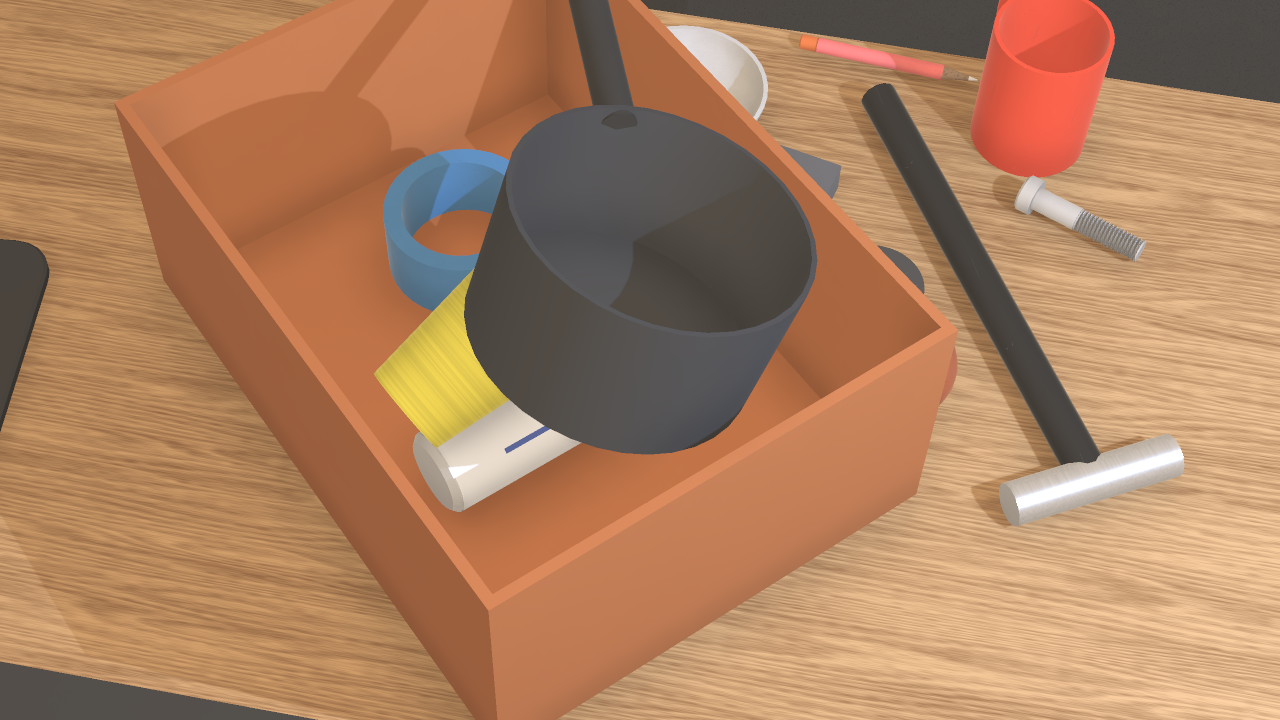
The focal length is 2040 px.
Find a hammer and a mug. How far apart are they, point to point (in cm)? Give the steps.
Hammer: pixel (1016, 345), depth ≈ 127.3 cm
Mug: pixel (1034, 102), depth ≈ 132.5 cm
Difference across the image ≈ 16.0 cm
Depth difference = 132.5 - 127.3 = 5.2 cm
Total distance = sqrt(difference across the image^2 + depth difference^2) = sqrt(16.0^2 + 5.2^2) = 16.8 cm
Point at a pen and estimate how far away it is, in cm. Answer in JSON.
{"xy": [880, 58], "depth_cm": 143.1}
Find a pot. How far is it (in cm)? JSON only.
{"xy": [644, 256], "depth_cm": 117.0}
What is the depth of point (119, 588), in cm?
118.9
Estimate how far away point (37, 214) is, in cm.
134.7
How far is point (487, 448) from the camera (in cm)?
118.8
